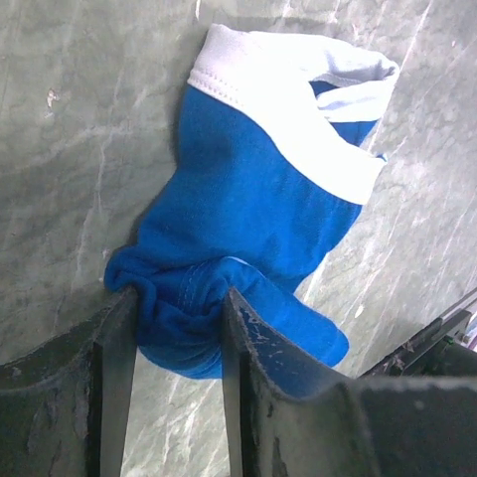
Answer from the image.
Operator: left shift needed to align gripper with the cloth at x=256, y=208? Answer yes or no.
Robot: no
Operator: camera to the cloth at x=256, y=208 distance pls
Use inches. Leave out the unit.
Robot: 5.8
